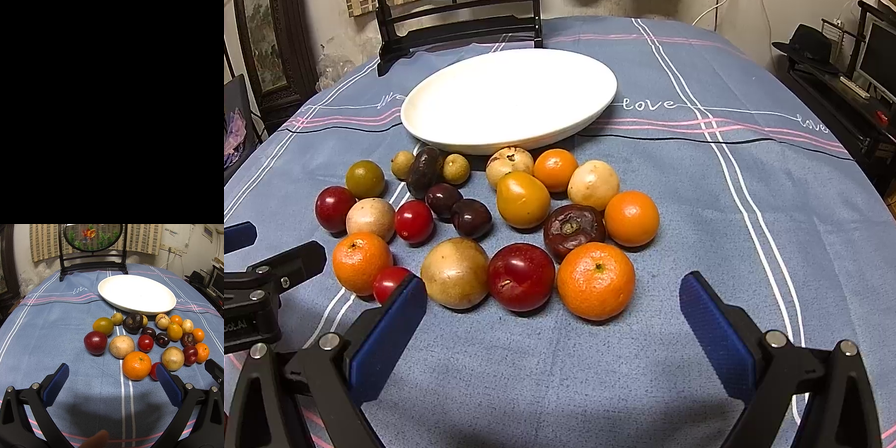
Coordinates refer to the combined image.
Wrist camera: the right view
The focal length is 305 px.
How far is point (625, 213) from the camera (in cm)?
19.3
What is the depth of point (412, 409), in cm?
12.0
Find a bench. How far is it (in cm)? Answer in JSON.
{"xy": [706, 212], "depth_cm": 22.1}
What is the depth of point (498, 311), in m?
0.17
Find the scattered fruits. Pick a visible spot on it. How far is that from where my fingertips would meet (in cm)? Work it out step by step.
Where the fingertips would meet: pixel (556, 272), depth ≈ 12.9 cm
Scattered fruits: pixel (484, 222), depth ≈ 21.0 cm
Forward = object depth − fingertip depth = 21.0 − 12.9 = 8.1 cm
Right of the fingertips ≈ -5.1 cm
Down from the fingertips ≈ -1.3 cm
Distance = √(forward² + right² + down²) = √(8.1² + (-5.1)² + (-1.3)²) = 9.7 cm
